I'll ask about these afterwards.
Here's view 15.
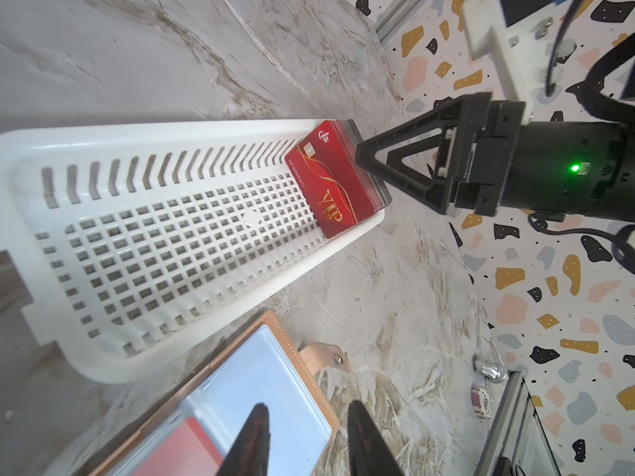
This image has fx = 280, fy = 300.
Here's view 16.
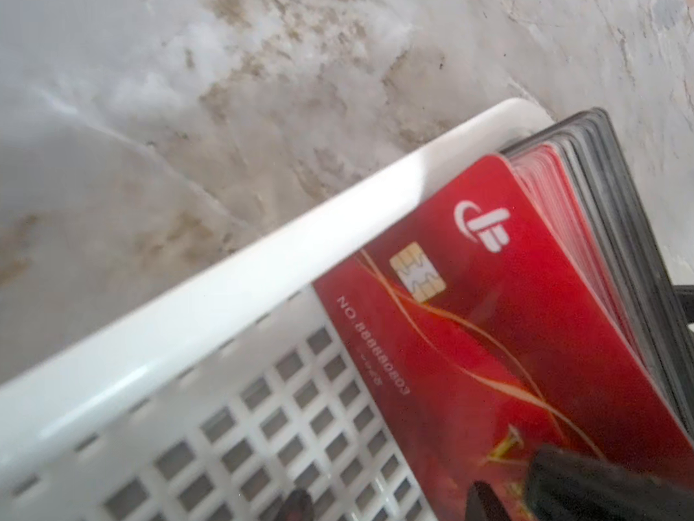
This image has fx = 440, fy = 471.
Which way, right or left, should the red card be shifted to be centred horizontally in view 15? Right.
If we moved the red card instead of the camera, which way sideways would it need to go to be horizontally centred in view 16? Left.
